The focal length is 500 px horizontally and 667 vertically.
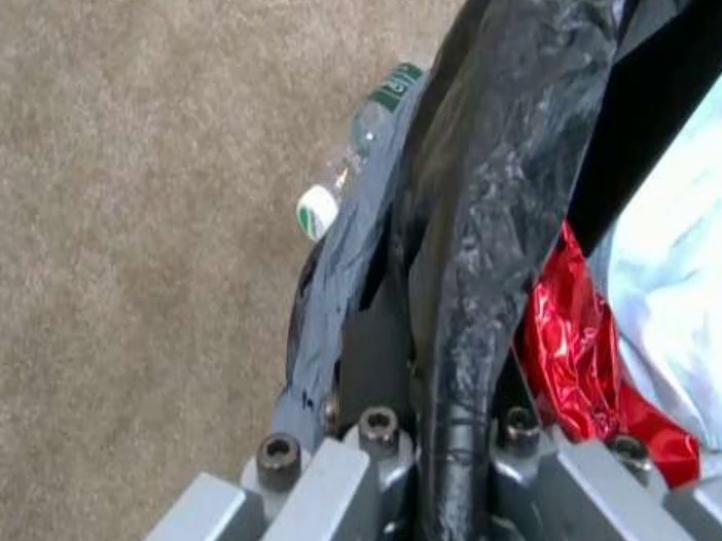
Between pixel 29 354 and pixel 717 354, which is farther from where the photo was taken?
pixel 29 354

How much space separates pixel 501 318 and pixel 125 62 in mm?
408

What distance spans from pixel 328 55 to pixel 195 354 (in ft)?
0.850

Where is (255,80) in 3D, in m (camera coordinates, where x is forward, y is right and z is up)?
(0.456, -0.094, 0.126)

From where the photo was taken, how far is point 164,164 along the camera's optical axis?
39.8 centimetres

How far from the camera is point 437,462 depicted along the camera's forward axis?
0.086 m

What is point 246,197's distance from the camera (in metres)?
0.417

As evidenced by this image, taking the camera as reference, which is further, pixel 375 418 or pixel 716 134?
pixel 716 134

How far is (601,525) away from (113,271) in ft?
1.175

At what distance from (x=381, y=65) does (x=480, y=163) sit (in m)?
0.456

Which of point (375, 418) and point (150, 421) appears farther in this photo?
point (150, 421)

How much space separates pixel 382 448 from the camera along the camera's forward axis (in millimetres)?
91

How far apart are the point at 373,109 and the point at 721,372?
31.0 centimetres

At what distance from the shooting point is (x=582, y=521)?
0.074 m

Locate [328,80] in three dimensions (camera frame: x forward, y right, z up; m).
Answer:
(0.490, -0.031, 0.136)

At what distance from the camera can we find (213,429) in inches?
13.90

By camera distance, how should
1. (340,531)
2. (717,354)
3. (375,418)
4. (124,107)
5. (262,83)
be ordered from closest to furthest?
(340,531)
(375,418)
(717,354)
(124,107)
(262,83)

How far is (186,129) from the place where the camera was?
41.5 centimetres

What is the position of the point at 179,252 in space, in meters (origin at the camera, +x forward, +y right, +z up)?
(0.382, -0.137, 0.010)

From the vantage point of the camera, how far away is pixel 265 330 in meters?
0.390

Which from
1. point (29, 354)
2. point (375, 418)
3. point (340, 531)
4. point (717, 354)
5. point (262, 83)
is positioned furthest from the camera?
point (262, 83)

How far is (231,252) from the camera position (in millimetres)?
398

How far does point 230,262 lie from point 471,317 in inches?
13.01
